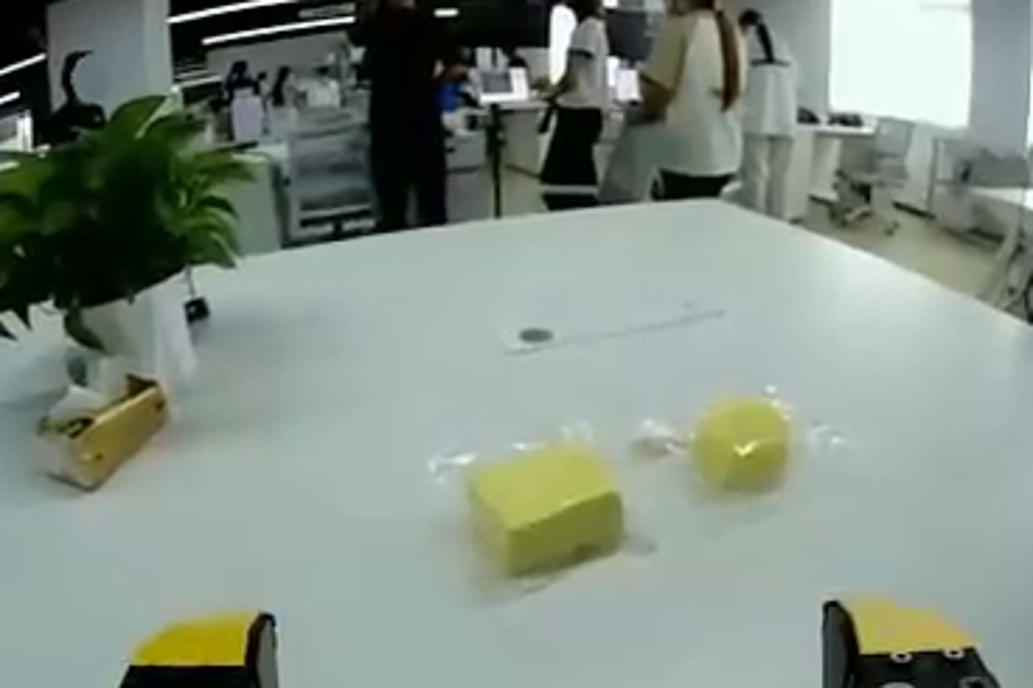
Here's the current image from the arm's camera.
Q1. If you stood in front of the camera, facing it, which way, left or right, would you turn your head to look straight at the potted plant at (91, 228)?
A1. Right

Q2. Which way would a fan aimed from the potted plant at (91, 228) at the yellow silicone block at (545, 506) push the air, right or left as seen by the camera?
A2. Right

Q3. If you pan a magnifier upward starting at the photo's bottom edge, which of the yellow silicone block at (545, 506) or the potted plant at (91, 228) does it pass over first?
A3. The yellow silicone block

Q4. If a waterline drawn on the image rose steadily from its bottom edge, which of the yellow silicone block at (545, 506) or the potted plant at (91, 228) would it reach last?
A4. The potted plant

